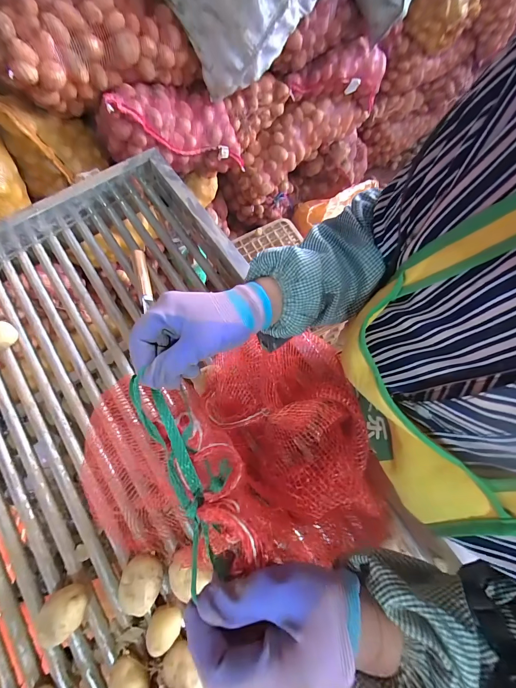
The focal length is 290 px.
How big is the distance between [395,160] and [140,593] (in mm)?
2178

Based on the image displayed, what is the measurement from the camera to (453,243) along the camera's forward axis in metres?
0.203

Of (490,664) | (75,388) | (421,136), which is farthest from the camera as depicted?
(421,136)

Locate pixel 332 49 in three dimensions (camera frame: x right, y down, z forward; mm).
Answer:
(270, -1071, 1059)

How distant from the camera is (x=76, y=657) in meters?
0.383

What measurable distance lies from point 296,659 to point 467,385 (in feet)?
0.637

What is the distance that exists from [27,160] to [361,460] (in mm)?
1159

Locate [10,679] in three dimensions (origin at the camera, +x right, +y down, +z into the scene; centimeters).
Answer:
(-31.7, 42.8, 37.2)

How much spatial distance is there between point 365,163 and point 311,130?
511mm

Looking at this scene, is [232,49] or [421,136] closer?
[232,49]

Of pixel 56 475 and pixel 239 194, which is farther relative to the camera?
pixel 239 194

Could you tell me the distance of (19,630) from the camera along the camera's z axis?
39.1cm

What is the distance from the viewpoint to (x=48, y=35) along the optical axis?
0.698 metres

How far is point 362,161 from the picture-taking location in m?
1.524

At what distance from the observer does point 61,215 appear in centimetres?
57.1

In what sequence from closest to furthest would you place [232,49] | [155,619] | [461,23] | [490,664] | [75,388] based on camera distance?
[490,664]
[155,619]
[75,388]
[232,49]
[461,23]

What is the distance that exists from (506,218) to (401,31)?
158.7 centimetres

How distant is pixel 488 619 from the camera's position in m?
0.217

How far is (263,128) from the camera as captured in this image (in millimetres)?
1145

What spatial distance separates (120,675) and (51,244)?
0.698 m

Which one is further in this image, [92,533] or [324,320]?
[92,533]

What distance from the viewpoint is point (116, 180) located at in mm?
581

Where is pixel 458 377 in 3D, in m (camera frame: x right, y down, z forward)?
(0.138, 0.023, 0.200)
